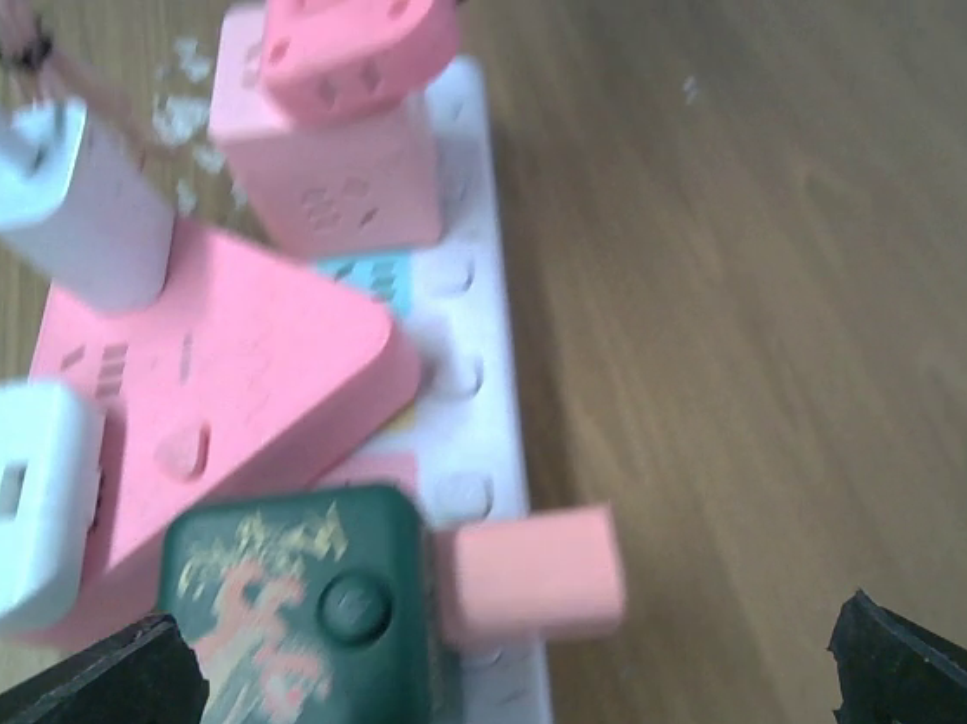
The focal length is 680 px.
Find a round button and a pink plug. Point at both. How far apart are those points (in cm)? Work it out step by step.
Round button: pixel (356, 610), depth ≈ 13.5 cm
Pink plug: pixel (539, 575), depth ≈ 15.3 cm
Difference across the image ≈ 3.7 cm
Depth difference = 15.3 − 13.5 = 1.8 cm
Distance = √(difference across the image² + depth difference²) = √(3.7² + 1.8²) = 4.1 cm
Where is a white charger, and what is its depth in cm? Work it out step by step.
Position in the image: (28, 433)
Edges: (30, 381), (30, 629)
Size in pixels = 629 − 381 = 248 px
Actual size ≈ 6.2 cm
Depth = focal length × actual size ÷ size in pixels = 680 × 6.2 ÷ 248 = 17.0 cm
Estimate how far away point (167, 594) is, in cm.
13.9
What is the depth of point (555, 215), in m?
0.305
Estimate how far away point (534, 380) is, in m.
0.268
